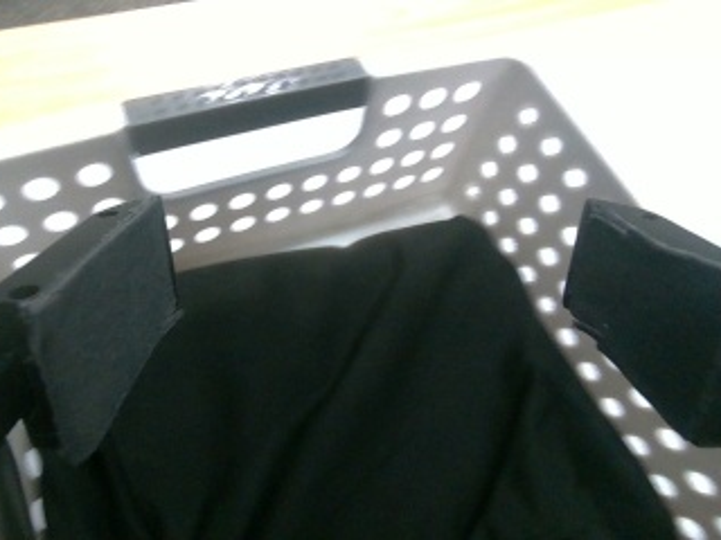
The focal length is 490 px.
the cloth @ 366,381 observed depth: 16.8cm
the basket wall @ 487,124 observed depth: 20.0cm
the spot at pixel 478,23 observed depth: 35.4cm
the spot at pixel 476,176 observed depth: 21.6cm
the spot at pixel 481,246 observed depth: 20.5cm
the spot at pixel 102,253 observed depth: 7.5cm
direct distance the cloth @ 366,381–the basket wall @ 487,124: 11.4cm
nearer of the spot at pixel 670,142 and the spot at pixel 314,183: the spot at pixel 314,183
